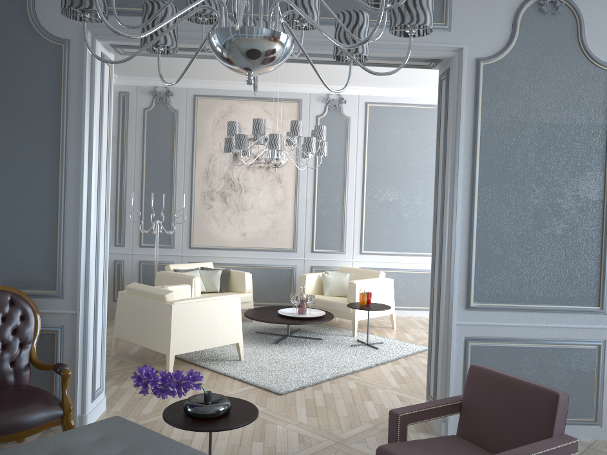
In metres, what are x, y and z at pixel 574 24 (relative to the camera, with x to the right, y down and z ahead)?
(1.56, -1.16, 3.25)

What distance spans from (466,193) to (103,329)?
2.30 m

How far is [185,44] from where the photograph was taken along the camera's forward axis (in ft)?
10.5

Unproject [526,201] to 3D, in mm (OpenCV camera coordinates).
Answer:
(1286, -150, 3281)

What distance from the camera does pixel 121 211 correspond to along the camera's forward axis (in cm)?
682

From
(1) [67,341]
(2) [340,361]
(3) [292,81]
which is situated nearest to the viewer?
(1) [67,341]

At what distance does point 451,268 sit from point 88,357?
2.13 meters

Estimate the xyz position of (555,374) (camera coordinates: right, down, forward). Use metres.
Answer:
(1.47, 0.85, 3.32)

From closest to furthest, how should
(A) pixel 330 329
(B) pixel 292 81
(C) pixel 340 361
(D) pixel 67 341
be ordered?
1. (D) pixel 67 341
2. (C) pixel 340 361
3. (A) pixel 330 329
4. (B) pixel 292 81

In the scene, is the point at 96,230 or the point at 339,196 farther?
the point at 339,196

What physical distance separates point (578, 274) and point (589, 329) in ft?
1.07

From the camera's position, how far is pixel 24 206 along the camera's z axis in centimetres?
320

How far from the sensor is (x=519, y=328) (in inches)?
130

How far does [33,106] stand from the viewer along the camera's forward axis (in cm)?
317

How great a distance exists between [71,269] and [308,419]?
166 cm

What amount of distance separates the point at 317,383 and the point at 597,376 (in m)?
1.86

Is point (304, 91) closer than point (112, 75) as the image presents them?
No

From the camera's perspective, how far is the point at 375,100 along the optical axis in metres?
6.86

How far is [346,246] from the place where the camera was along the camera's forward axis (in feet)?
22.7

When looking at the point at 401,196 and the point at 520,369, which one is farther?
the point at 401,196

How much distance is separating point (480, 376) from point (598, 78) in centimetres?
194

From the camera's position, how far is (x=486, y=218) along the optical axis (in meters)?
3.28

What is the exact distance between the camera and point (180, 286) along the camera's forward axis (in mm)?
5107
